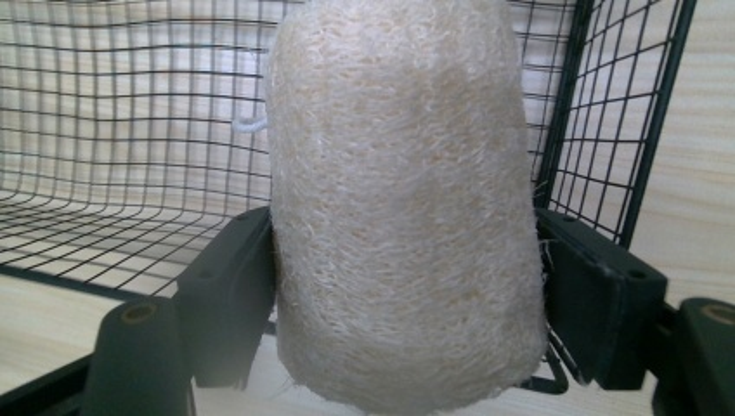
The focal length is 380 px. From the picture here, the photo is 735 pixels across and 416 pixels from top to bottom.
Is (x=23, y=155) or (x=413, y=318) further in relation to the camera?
(x=23, y=155)

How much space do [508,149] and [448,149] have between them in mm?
13

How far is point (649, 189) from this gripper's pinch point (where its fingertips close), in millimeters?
135

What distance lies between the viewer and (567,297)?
0.079 meters

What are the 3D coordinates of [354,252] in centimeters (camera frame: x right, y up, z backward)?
(-0.2, -0.8, -7.1)

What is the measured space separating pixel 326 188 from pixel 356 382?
3.8 cm

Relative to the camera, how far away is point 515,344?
75 mm

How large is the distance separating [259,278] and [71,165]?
0.717 feet

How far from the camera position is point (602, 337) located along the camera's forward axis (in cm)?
6.9

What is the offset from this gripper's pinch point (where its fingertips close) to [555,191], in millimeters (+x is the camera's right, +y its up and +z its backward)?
(81, 14, -66)

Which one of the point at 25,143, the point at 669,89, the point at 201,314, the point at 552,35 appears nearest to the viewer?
the point at 201,314

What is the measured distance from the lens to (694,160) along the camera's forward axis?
0.167m

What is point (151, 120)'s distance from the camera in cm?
21.3

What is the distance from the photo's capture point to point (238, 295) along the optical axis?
0.070 metres

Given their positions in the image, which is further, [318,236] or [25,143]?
[25,143]

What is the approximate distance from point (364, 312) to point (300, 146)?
0.112 feet

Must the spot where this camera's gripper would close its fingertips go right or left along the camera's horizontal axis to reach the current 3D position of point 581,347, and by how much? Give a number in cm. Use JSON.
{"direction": "right", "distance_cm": 3.5}

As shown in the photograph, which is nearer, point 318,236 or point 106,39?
point 318,236

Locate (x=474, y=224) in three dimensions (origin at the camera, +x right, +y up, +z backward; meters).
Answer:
(0.020, -0.003, -0.072)

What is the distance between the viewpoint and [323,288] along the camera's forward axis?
74mm

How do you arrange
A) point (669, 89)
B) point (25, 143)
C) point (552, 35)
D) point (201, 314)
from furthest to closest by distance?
point (25, 143), point (552, 35), point (669, 89), point (201, 314)

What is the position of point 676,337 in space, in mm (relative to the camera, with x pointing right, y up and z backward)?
(51, -21, -61)

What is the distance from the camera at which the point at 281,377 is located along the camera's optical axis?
0.224 m

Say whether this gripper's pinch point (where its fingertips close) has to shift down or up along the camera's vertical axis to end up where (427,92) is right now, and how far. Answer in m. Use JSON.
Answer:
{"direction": "up", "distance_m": 0.027}

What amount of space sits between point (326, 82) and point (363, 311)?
4.3cm

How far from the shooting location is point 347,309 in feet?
0.238

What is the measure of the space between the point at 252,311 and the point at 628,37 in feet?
0.610
